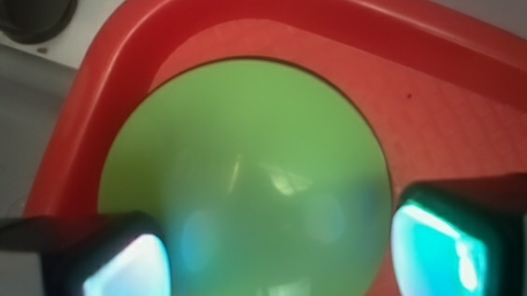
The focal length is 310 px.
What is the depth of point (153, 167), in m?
0.07
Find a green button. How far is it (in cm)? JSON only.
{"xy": [250, 180], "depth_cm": 7.1}
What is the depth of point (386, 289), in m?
0.10
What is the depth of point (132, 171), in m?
0.07
